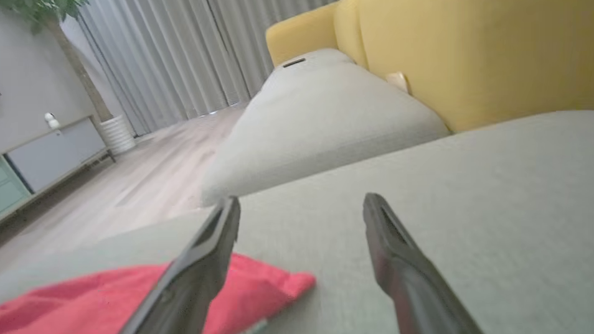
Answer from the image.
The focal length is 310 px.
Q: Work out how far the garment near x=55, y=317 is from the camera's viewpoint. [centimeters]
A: The depth of the garment near x=55, y=317 is 22.4 centimeters.
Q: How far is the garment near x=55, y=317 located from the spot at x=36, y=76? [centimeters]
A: The garment near x=55, y=317 and the spot at x=36, y=76 sit about 346.5 centimeters from each other.
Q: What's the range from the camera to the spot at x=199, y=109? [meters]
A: The distance from the camera to the spot at x=199, y=109 is 3.813 meters.
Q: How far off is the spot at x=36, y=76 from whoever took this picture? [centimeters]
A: The range from the camera to the spot at x=36, y=76 is 275.2 centimeters.
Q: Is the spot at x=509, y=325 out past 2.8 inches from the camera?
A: Yep.
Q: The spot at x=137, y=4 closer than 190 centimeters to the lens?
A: Nope.
